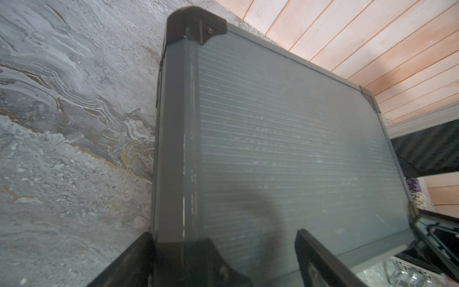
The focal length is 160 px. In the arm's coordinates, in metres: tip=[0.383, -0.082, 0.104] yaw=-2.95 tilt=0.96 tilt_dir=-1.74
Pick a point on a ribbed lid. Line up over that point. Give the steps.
Ribbed lid: pixel (285, 149)
Spot straight below the gripper: (225, 238)
Gap right in the image ~ 0.045 m
Gap up in the image ~ 0.057 m
Image right, in the arm's axes = (cos(yaw), sin(yaw)) = (cos(-2.95), sin(-2.95)) = (-0.982, -0.190)
Image up, in the arm's axes = (-sin(yaw), cos(yaw)) = (0.190, -0.982)
Move = gap right * image right + gap up * image up = 0.045 * (-0.982, -0.190) + 0.057 * (0.190, -0.982) = (-0.033, -0.065) m
New position = tip + move = (0.383, -0.082) + (-0.033, -0.065) = (0.350, -0.147) m
Length of the move = sqrt((-0.033)**2 + (-0.065)**2) = 0.073 m
Lined up to begin with (within 0.02 m)? 0.073 >= 0.02, so no
